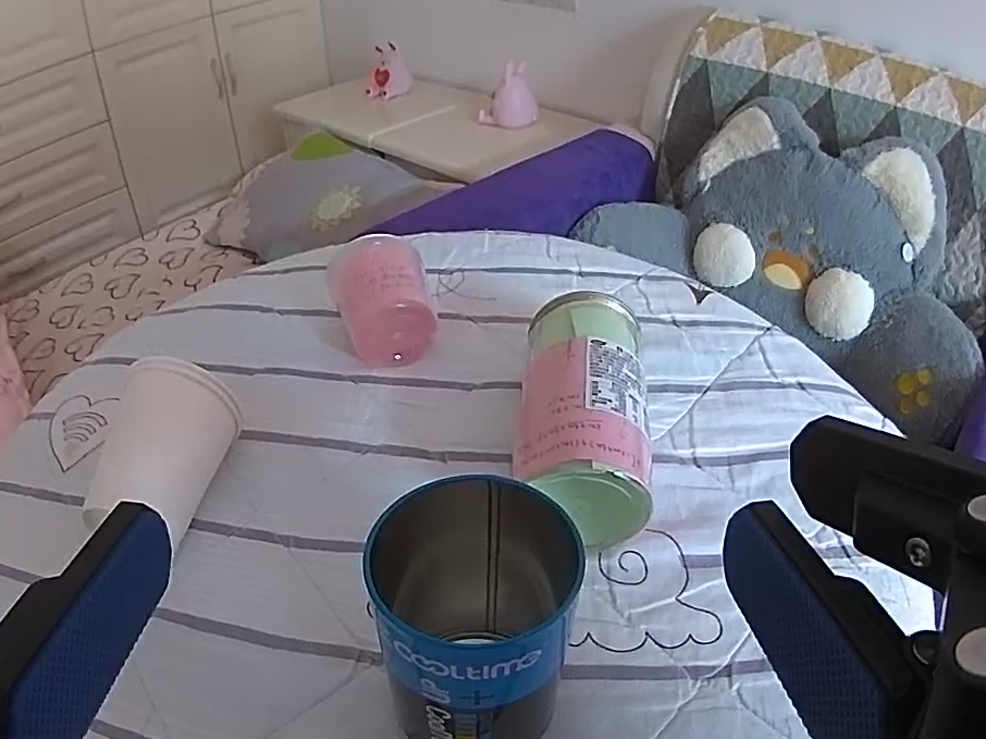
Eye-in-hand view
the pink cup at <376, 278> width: 56 mm
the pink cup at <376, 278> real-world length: 86 mm
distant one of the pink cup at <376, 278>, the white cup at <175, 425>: The pink cup
